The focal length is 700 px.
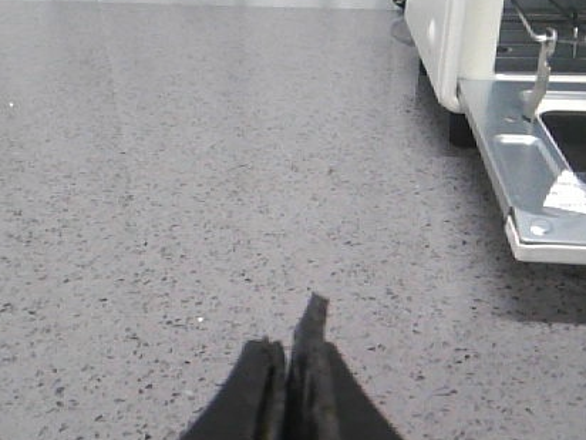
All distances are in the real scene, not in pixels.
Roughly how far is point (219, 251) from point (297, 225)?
0.131 ft

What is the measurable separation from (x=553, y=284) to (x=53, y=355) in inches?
7.24

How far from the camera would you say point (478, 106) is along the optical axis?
1.089 feet

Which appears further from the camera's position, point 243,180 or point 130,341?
point 243,180

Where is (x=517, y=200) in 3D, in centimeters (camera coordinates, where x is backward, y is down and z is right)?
(-24.8, -0.7, 8.0)

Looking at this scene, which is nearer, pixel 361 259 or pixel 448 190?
pixel 361 259

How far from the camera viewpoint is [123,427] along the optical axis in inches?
7.91

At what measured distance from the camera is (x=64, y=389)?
215mm

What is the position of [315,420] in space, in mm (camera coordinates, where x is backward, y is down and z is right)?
(-92, 26, 3)

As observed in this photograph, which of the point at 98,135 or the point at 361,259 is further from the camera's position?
the point at 98,135

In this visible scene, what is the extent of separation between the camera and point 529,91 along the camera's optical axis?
349 mm

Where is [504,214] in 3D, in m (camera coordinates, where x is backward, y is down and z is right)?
(-0.248, -0.002, 0.075)

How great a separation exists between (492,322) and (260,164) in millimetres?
167

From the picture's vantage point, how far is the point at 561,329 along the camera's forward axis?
0.24 m

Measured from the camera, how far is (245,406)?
9.3cm

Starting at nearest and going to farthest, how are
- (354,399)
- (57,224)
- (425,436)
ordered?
(354,399)
(425,436)
(57,224)

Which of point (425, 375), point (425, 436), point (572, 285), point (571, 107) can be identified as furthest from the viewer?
point (571, 107)

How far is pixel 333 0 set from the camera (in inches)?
28.98

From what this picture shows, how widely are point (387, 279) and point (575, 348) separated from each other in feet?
0.23

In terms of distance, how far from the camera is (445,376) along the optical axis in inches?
8.67

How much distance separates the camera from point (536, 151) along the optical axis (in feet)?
0.94

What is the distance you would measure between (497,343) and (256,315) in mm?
84

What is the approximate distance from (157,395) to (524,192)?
0.15m
